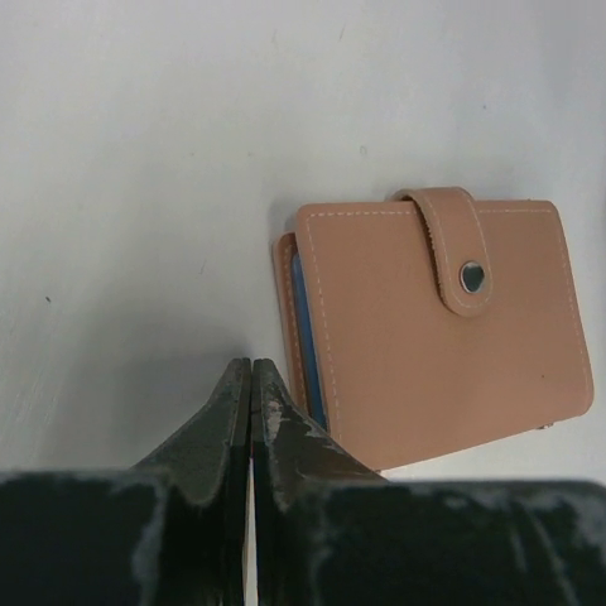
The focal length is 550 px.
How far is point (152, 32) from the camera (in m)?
0.147
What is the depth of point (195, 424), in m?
0.097
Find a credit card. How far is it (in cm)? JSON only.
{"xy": [304, 327], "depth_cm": 14.9}
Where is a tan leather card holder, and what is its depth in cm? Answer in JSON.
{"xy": [450, 341], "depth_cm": 15.9}
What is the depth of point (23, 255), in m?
0.130
